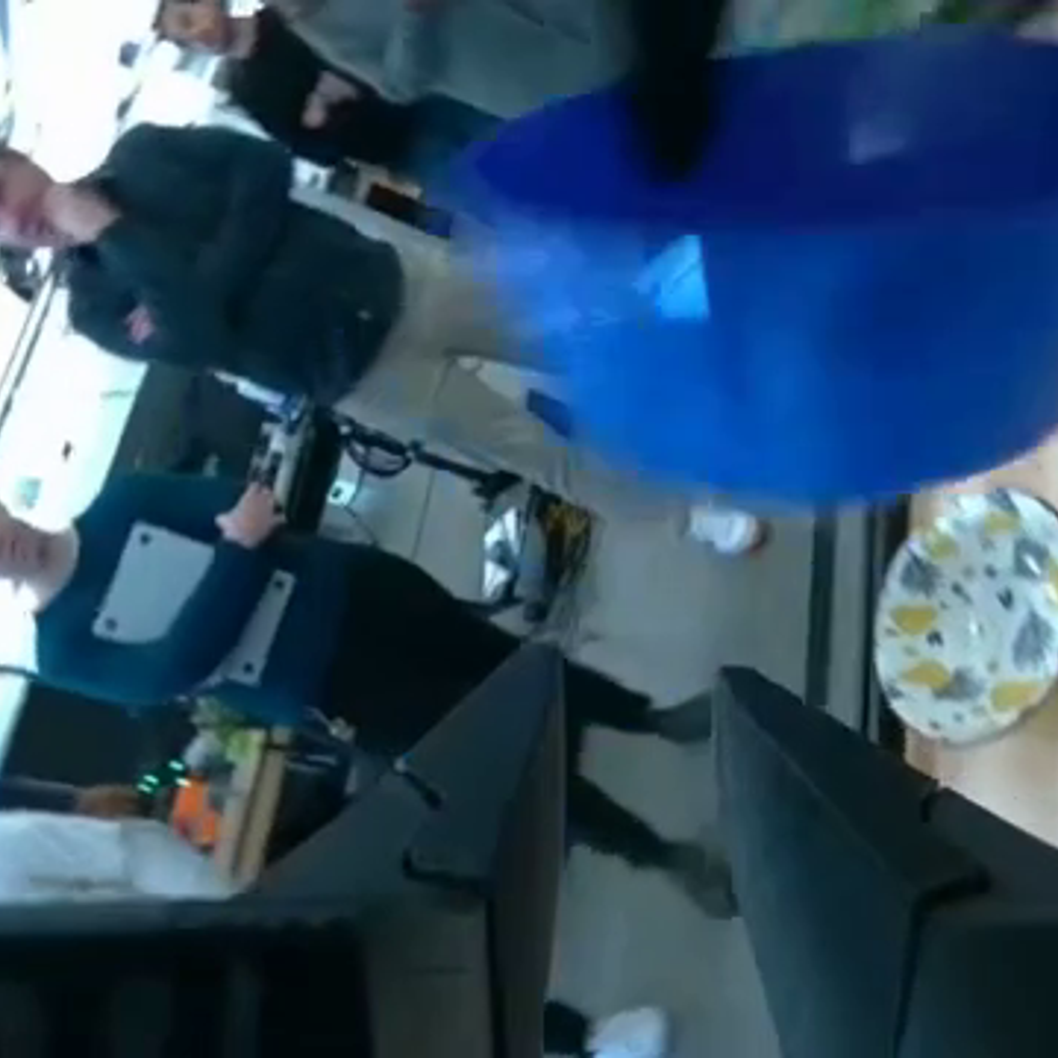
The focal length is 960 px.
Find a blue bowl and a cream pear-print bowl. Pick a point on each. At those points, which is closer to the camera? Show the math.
Blue bowl: at (821, 318), depth ≈ 14.4 cm
Cream pear-print bowl: at (985, 589), depth ≈ 47.5 cm
Depths: 14.4 < 47.5
Closer to the camera: blue bowl
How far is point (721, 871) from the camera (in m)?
1.995
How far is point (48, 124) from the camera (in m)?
3.498
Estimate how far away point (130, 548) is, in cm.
179.7
